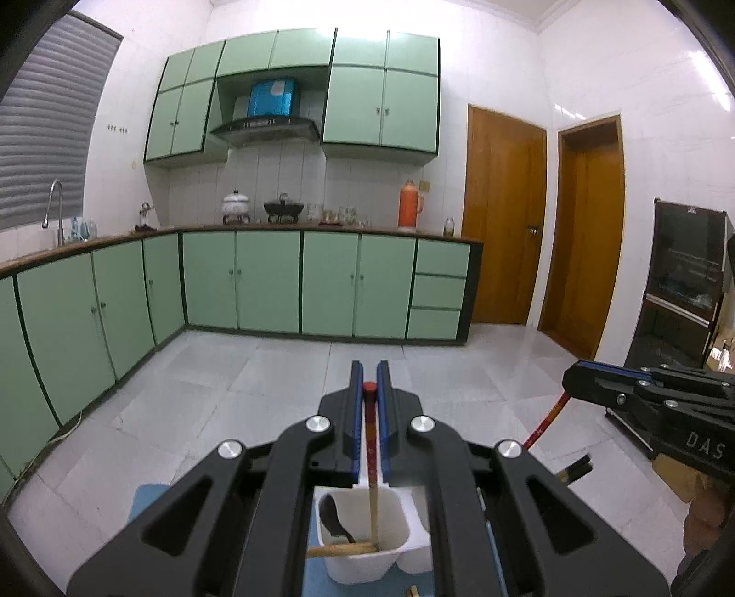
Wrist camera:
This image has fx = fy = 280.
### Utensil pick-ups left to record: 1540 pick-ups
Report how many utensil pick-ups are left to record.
There are 1540 pick-ups left to record.

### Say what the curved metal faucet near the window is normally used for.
Running water for washing

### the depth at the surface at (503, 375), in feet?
5.4 ft

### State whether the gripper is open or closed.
The gripper is nearly closed, with only a narrow gap between its fingertips.

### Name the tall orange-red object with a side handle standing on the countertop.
A thermos flask

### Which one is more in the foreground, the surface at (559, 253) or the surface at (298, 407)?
the surface at (298, 407)

